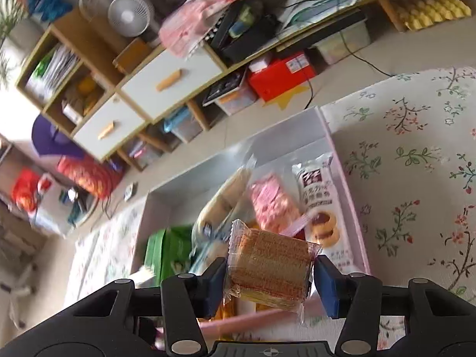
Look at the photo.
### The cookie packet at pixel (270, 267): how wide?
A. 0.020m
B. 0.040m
B

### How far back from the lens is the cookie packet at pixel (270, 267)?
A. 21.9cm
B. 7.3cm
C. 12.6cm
C

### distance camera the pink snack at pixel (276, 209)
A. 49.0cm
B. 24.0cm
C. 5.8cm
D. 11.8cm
B

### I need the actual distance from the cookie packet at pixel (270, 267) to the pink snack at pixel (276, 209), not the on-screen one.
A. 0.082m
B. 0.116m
B

